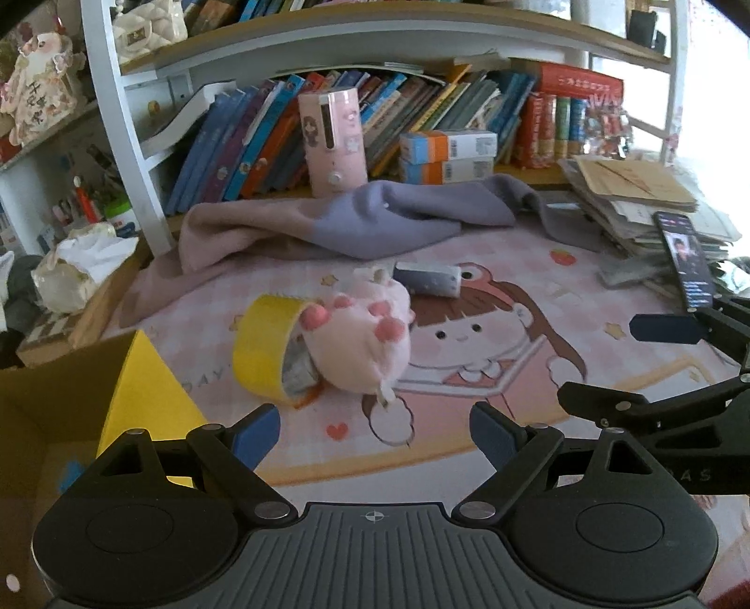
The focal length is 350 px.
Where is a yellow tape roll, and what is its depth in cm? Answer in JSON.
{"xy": [265, 346], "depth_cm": 24.6}
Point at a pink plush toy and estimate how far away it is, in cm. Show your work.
Pixel: (361, 342)
Edges: (306, 306), (410, 347)
Size in pixels = √((410 − 306)² + (347 − 306)²) = 112 px
True size ≈ 8.4 cm
Distance = focal length × true size ÷ size in pixels = 350 × 8.4 ÷ 112 = 26.2 cm
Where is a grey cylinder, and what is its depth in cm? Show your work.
Pixel: (426, 278)
Edges: (425, 295), (428, 264)
Size in pixels = √((428 − 425)² + (295 − 264)²) = 31 px
True size ≈ 3.3 cm
Distance = focal length × true size ÷ size in pixels = 350 × 3.3 ÷ 31 = 37.3 cm
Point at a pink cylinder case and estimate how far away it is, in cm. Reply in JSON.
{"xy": [334, 141], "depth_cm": 41.9}
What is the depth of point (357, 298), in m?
0.276
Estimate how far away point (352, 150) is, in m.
0.443
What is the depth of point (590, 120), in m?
0.447
